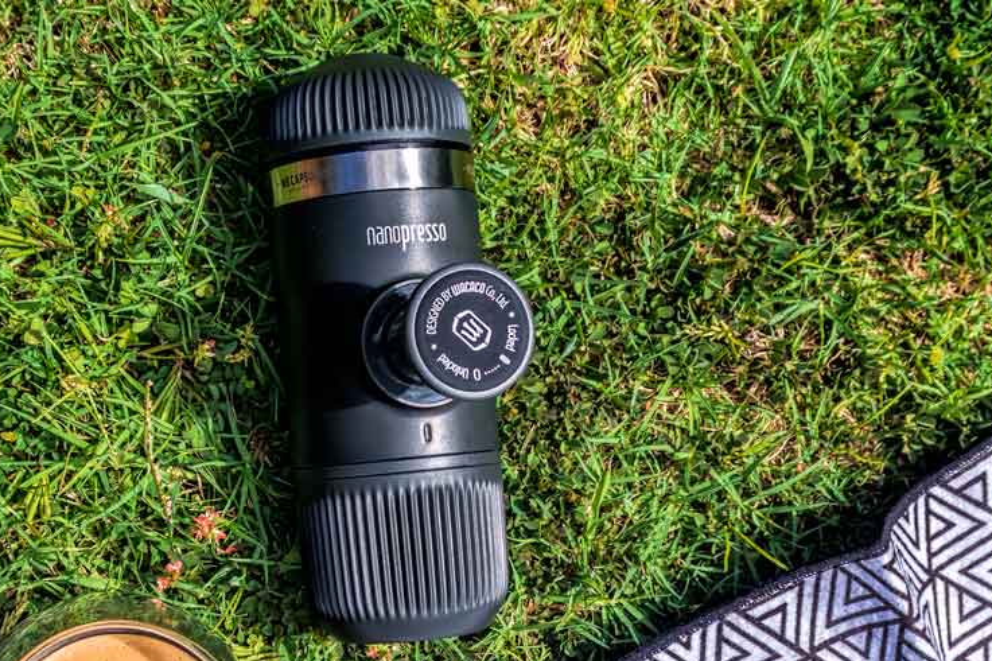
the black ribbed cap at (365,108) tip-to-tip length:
0.057 m
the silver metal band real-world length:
0.059 m
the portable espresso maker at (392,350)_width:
0.072 m
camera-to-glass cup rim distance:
0.524 m
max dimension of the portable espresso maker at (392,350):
0.172 m
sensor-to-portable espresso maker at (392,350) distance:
0.521 m
